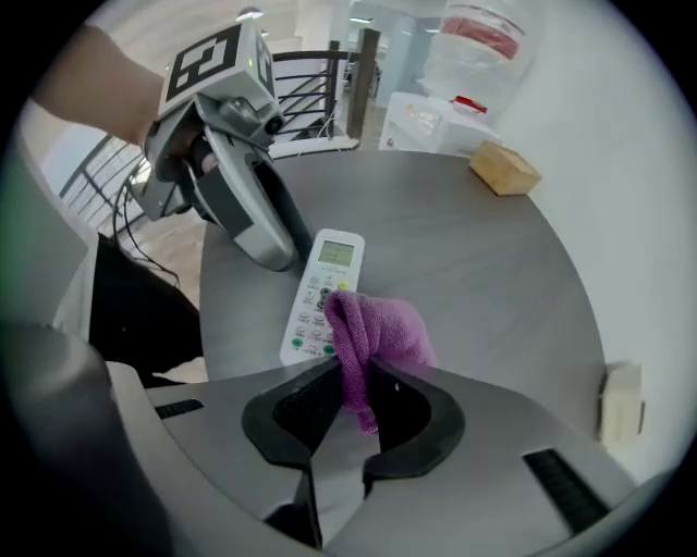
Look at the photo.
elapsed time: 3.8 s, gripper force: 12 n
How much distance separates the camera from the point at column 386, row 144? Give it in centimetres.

49.9 cm

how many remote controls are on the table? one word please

one

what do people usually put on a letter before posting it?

a stamp

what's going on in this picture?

a gripper holds a small cloth over a grey table with a remote control on it, while someone's arm works a second gripper on the left.

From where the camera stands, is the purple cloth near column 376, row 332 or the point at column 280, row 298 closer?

The purple cloth near column 376, row 332

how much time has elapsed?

3.8 s

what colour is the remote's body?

white

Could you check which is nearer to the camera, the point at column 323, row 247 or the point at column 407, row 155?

The point at column 323, row 247

